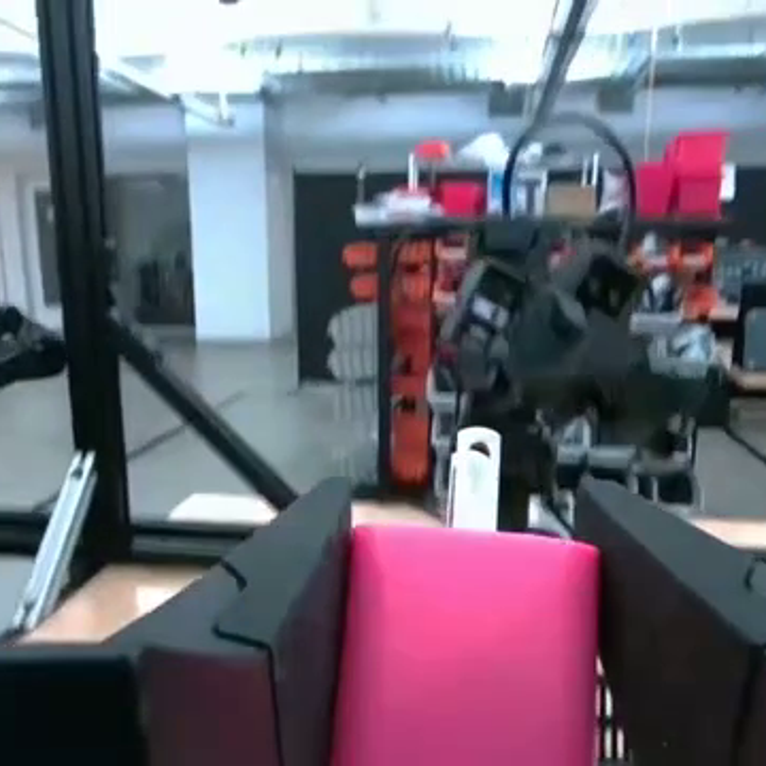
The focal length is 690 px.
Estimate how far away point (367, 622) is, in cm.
7.4
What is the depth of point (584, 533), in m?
0.094
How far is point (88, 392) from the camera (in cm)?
60.1
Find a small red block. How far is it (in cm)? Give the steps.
Pixel: (464, 641)
Edge pixels: (343, 645), (597, 650)
Apparent span = √((597 - 343)² + (650 - 645)²) = 254 px
Physical span ≈ 2.8 cm
Distance from the camera = focal length × physical span / apparent span = 690 × 2.8 / 254 = 7.6 cm
